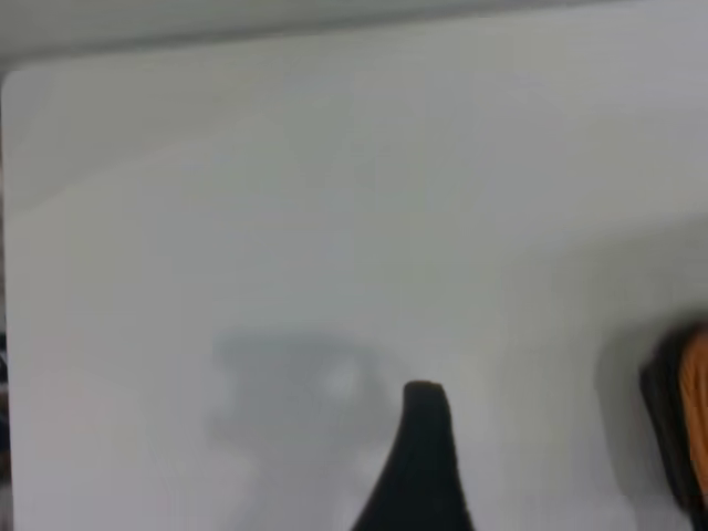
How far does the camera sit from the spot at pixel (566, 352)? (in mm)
597 mm.

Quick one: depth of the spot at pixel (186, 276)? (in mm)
604 mm.

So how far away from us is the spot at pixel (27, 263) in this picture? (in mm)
604 mm.

